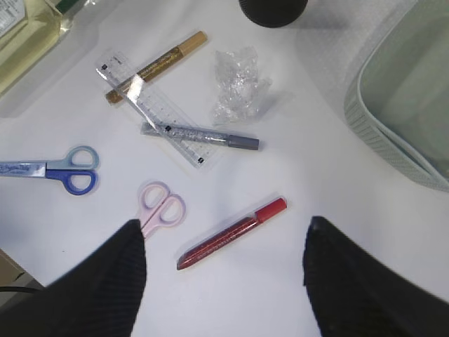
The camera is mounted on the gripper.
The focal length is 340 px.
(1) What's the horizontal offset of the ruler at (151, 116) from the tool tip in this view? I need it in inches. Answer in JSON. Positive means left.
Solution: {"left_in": 2.9}
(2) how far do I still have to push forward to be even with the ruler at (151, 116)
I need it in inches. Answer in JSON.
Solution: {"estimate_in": 10.6}
